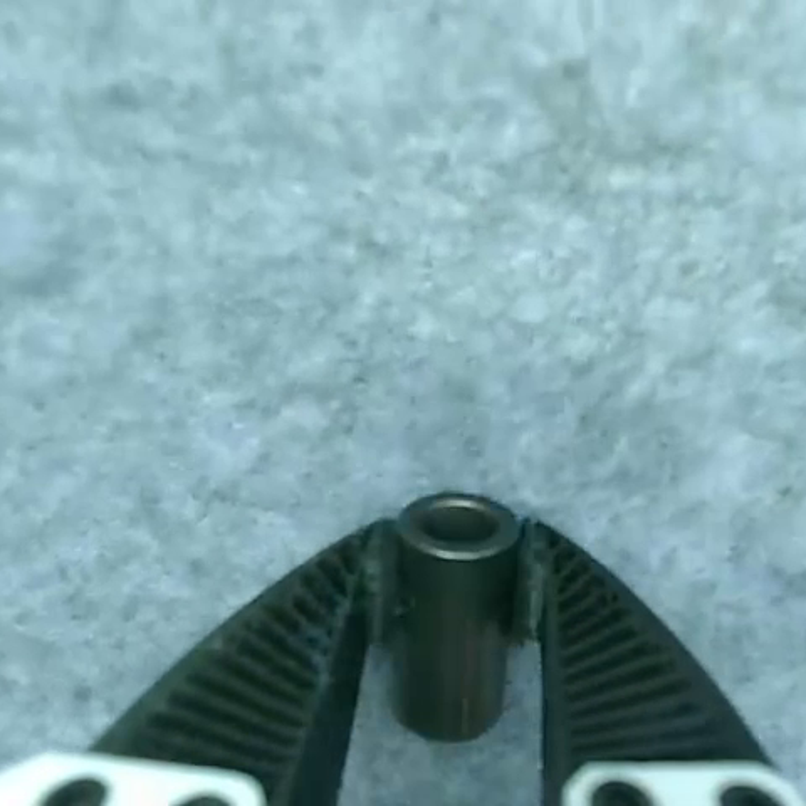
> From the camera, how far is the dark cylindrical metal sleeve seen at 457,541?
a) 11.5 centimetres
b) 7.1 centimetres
a) 11.5 centimetres
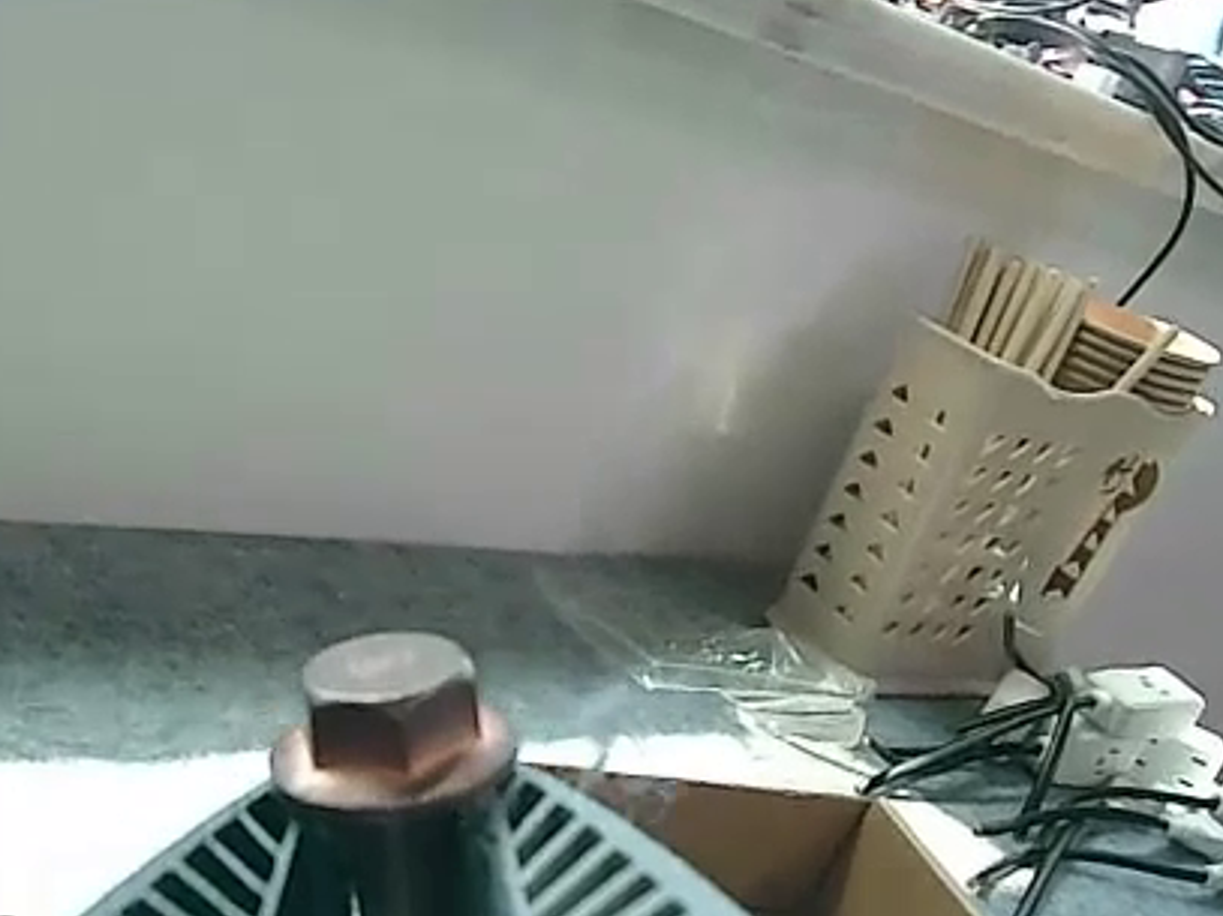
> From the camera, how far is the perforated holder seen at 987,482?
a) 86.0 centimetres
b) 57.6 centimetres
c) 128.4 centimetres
b) 57.6 centimetres
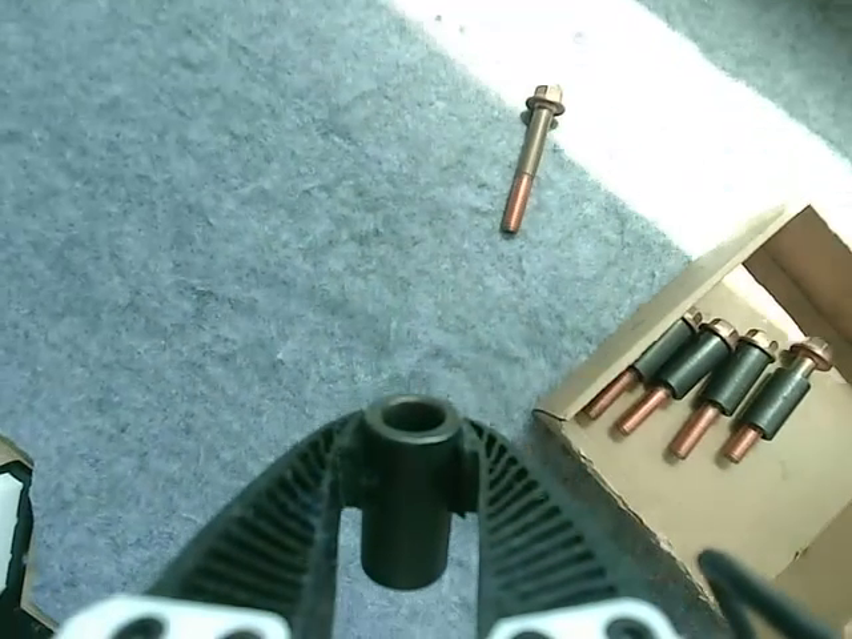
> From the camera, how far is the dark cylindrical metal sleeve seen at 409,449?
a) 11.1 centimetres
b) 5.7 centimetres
a) 11.1 centimetres
